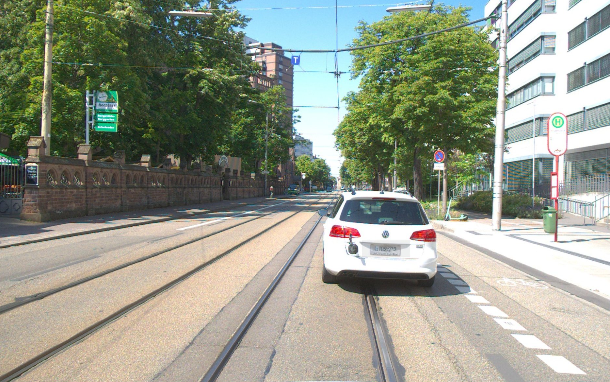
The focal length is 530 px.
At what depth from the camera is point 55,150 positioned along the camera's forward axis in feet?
78.3

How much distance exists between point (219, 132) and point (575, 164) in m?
29.9

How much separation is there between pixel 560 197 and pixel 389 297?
28.2m

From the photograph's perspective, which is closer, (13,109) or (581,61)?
(13,109)

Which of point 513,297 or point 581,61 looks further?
point 581,61

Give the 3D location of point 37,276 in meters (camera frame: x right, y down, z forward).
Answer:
(-4.36, 1.32, 8.60)

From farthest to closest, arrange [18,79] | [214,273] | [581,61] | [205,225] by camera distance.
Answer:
[581,61], [18,79], [205,225], [214,273]

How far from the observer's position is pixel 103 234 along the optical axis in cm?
1629

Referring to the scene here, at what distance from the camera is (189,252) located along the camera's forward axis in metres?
11.8

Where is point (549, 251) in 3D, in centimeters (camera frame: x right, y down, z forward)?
(601, 141, 1294)

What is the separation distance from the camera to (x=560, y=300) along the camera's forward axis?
7789 mm

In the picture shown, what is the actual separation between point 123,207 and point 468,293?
20.9 meters

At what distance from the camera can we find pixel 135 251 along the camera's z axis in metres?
12.0

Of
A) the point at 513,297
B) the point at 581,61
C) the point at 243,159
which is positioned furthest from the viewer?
the point at 243,159

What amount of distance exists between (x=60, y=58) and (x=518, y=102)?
39203mm

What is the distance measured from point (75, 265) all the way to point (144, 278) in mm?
1938

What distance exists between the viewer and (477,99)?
28897mm

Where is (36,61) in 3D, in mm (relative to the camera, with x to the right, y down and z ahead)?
(-12192, -5572, 23906)

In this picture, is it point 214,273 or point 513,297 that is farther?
point 214,273

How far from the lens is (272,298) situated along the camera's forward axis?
289 inches

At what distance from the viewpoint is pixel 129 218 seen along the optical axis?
22.6 metres

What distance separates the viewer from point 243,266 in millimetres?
10098

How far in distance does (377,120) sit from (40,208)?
81.5 ft
